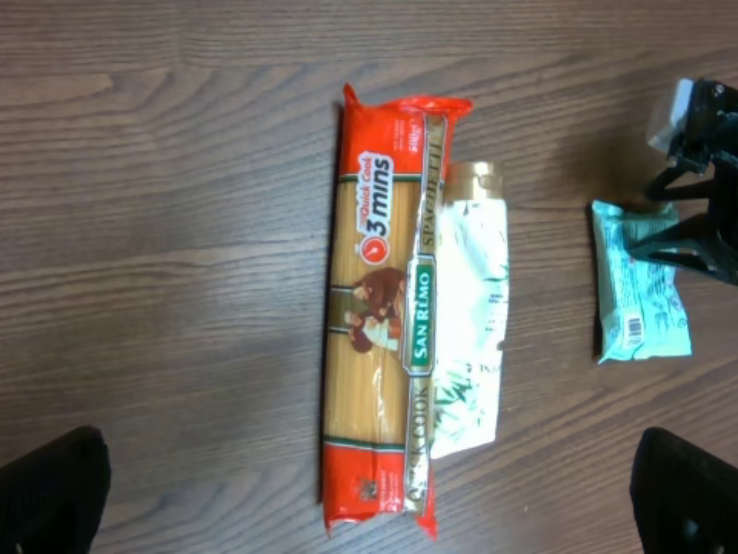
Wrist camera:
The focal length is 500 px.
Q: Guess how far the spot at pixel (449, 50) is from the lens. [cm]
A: roughly 39 centimeters
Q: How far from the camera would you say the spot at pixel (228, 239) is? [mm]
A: roughly 347 millimeters
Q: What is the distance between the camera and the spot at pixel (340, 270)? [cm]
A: roughly 34 centimeters
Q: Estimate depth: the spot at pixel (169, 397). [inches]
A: roughly 13 inches
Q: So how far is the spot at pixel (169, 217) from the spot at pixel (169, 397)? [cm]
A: roughly 12 centimeters
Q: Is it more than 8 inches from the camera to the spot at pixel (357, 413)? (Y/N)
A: Y
